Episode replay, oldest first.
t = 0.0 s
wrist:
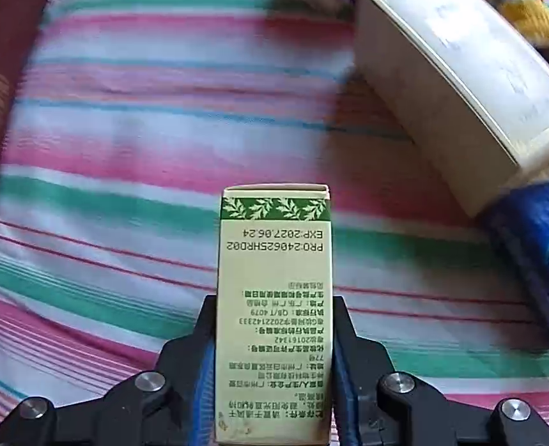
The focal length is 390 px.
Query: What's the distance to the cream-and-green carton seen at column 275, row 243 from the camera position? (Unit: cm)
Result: 10.8
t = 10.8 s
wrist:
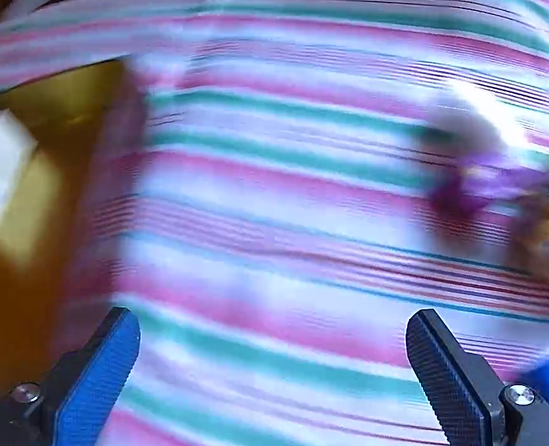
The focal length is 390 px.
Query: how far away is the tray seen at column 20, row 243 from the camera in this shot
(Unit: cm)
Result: 26.5
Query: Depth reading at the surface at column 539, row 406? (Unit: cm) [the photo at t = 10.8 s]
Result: 6.4
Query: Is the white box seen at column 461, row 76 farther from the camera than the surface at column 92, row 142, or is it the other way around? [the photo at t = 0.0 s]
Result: surface at column 92, row 142
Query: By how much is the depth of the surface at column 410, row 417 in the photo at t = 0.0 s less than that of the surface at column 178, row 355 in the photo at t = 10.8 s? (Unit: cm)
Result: 14.3
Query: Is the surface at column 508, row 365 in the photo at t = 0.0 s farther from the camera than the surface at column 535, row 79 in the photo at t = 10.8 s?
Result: no
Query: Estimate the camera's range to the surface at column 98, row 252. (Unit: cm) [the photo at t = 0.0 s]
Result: 17.9
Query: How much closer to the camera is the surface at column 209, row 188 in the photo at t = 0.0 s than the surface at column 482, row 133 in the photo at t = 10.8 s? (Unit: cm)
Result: 5.3
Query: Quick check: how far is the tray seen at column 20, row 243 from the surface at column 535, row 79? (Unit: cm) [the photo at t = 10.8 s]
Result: 46.7
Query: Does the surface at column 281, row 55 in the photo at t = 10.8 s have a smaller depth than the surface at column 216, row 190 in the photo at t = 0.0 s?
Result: no
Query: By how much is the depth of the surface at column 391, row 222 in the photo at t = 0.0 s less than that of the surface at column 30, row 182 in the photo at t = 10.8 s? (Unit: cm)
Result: 12.2
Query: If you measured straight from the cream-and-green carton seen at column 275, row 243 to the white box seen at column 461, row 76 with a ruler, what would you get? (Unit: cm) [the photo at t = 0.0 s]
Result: 10.2
